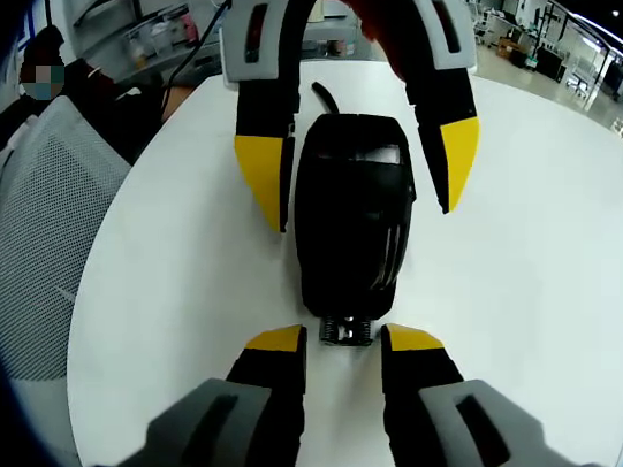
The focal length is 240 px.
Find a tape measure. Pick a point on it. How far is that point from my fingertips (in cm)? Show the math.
Where the fingertips would meet: at (355, 321), depth: about 12.5 cm
Tape measure: at (356, 211), depth: about 8.3 cm
Ahead = object depth - fingertip depth = 8.3 - 12.5 = -4.2 cm
Right of the fingertips: about -0.1 cm
Down from the fingertips: about -6.1 cm
Distance = sqrt(ahead^2 + right^2 + down^2) = sqrt((-4.2)^2 + (-0.1)^2 + (-6.1)^2) = 7.4 cm
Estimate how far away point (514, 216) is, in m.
0.17
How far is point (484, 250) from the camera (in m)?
0.16
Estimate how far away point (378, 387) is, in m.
0.11
